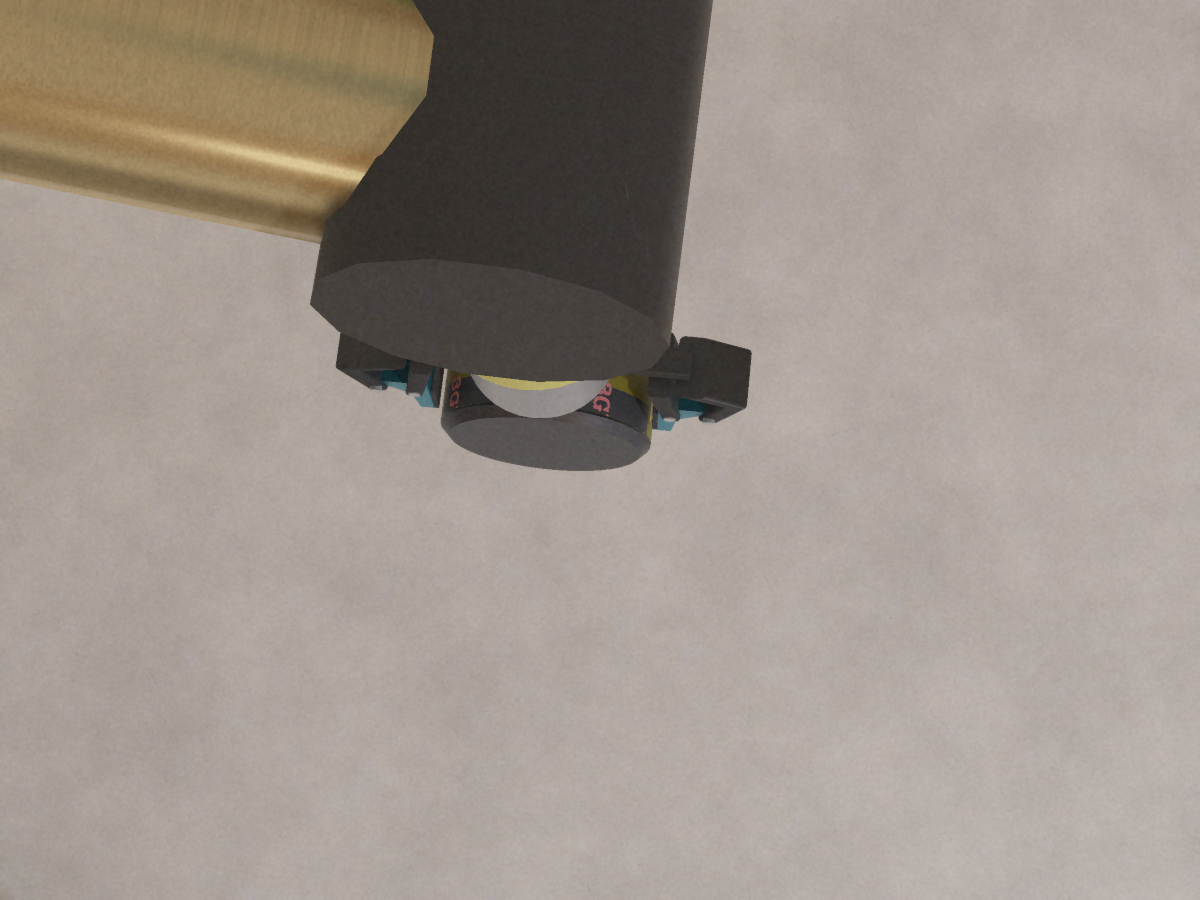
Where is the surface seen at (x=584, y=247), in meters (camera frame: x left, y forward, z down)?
(0.004, 0.548, -0.053)

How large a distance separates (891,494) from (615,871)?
0.817ft

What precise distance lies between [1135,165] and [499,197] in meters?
0.73

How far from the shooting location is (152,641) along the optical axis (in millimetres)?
1122

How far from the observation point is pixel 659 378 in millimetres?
785

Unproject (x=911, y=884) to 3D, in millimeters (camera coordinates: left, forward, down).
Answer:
(-160, 1085, 223)

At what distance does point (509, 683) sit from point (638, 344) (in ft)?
1.81

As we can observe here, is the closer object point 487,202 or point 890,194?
point 487,202

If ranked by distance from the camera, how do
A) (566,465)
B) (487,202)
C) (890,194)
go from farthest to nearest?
(890,194) > (566,465) > (487,202)

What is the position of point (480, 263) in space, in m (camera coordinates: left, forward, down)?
(0.031, 0.540, -0.048)

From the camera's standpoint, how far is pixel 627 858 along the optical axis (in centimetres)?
109.0

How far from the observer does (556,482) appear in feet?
3.75

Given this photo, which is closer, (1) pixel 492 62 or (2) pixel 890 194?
(1) pixel 492 62

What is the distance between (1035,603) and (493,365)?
1.883 ft

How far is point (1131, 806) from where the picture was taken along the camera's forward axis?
3.590 ft

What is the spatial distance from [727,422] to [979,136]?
0.22 metres

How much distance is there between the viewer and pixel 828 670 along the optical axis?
111.4 centimetres

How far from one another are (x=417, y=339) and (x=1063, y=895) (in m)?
0.61

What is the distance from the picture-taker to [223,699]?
1.11 metres

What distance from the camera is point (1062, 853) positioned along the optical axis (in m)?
1.09

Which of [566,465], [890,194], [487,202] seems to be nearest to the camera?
[487,202]

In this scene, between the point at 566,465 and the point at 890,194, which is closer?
the point at 566,465

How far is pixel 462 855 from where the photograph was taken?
3.580 feet
